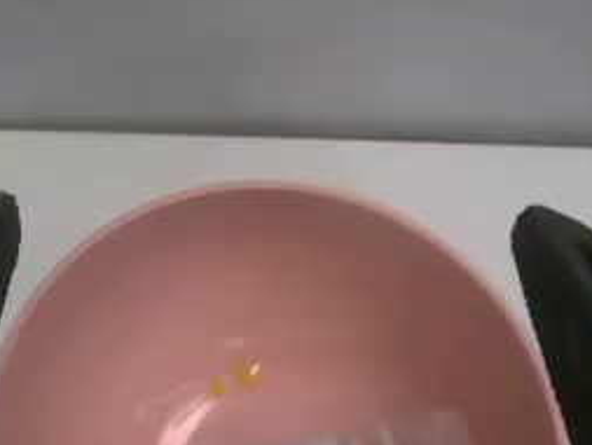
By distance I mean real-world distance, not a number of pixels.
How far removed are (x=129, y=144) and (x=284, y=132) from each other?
0.065 m

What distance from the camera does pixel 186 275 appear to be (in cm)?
23.8

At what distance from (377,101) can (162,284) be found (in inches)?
5.01

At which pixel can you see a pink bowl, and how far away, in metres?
(274, 427), 0.253 metres

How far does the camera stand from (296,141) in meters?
0.324

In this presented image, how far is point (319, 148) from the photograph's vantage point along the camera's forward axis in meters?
0.324

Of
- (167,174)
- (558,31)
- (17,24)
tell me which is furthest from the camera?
(167,174)

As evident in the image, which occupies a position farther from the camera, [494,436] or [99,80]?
[99,80]

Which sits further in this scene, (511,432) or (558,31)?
(558,31)

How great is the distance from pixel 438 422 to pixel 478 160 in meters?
0.131

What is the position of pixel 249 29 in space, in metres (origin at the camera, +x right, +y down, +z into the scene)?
(-0.017, -0.068, 0.274)

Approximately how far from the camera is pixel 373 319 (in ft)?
0.810

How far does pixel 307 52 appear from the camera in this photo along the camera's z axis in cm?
28.7

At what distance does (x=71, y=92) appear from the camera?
296mm

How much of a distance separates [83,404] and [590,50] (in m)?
0.220

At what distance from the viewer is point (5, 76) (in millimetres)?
285

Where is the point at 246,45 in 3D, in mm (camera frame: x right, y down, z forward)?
(-19, -64, 281)

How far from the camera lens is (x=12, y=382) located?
0.619ft
